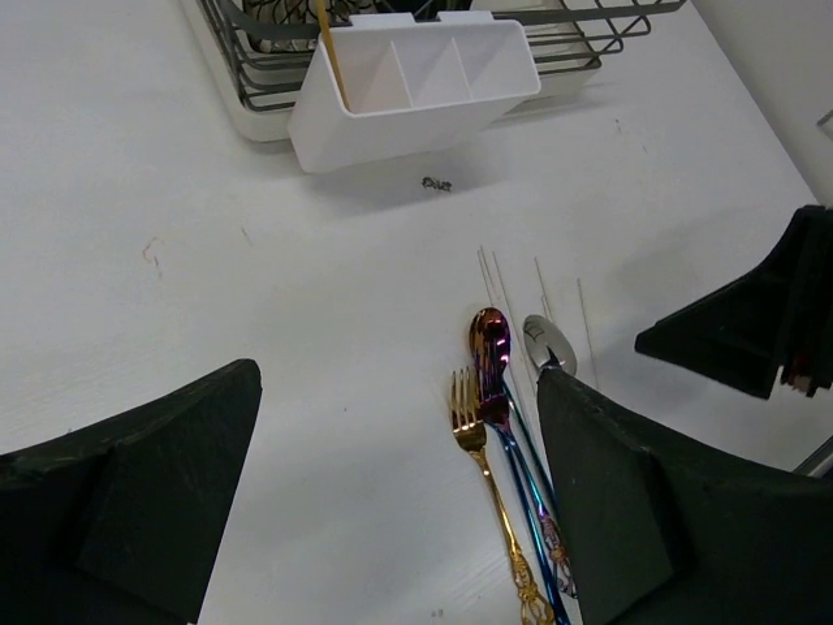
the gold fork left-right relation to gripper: right
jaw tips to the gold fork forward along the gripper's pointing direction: 9.9cm
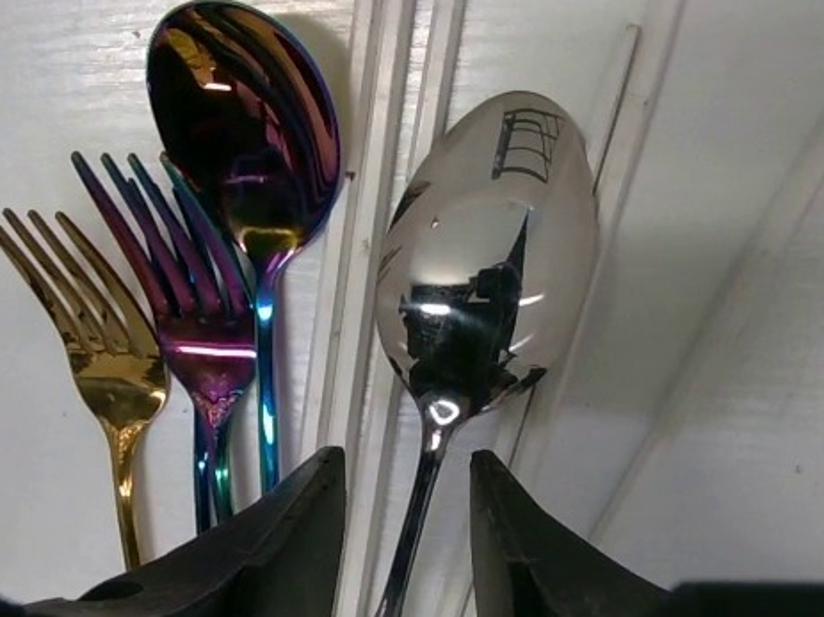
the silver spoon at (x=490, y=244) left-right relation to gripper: right
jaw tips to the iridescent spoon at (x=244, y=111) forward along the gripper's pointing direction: 4.5cm
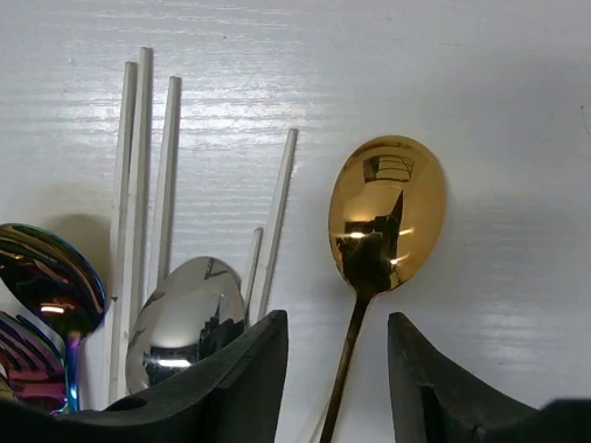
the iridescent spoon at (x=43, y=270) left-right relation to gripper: left
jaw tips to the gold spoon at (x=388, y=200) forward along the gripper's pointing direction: 3.5cm
